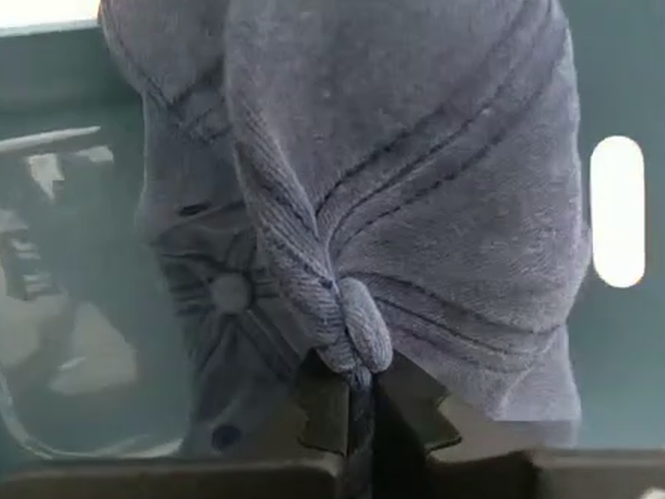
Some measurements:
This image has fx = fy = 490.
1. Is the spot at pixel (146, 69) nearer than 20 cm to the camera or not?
yes
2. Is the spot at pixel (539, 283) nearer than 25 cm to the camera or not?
yes
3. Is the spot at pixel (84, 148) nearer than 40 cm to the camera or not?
yes
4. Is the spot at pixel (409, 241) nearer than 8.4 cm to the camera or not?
no
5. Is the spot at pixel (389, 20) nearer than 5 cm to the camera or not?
no
